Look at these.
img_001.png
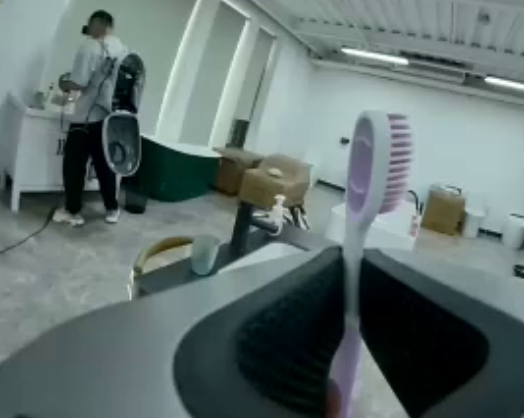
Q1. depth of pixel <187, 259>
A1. 0.95 m

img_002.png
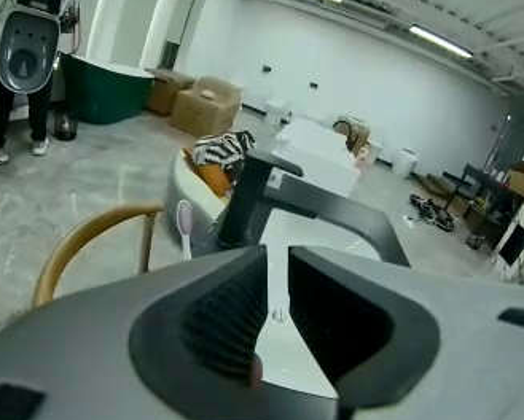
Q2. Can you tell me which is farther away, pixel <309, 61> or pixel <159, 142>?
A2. Pixel <309, 61>

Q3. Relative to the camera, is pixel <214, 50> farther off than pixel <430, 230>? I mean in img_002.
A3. Yes

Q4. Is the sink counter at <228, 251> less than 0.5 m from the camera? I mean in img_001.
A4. No

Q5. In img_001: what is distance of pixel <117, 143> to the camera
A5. 2.22 m

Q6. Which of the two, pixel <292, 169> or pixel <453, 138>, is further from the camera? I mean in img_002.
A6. Pixel <453, 138>

